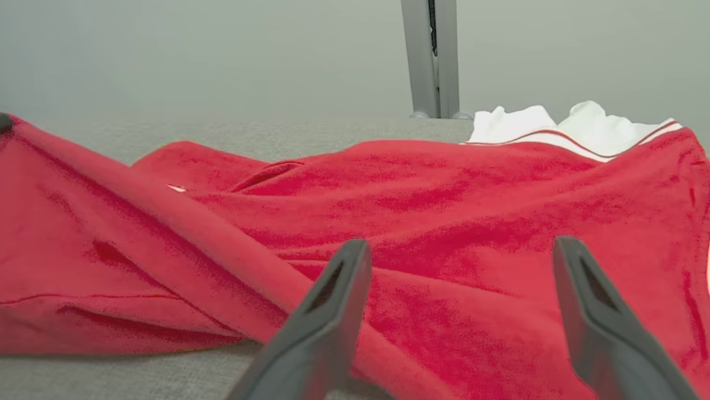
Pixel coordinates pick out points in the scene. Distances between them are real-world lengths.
Based on this photo, what's the distance between the spot at pixel (372, 41) and the spot at pixel (278, 247)? 21.2 inches
which one is more distant the spot at pixel (442, 121) or the spot at pixel (158, 56) the spot at pixel (158, 56)
What's the depth to the spot at pixel (278, 247)? 9.4 inches
distance camera the spot at pixel (676, 17) 20.6 inches
what depth is the spot at pixel (372, 41) at 27.7 inches
Which is at a greater distance from the camera, the spot at pixel (479, 77) or the spot at pixel (83, 186)? the spot at pixel (479, 77)
Taking depth into account, what's the distance between the spot at pixel (442, 121) and the spot at pixel (479, 77)? 12.3 inches
Could you tell me how far apart the spot at pixel (676, 17) and the spot at pixel (158, 56) really are? 32.1 inches
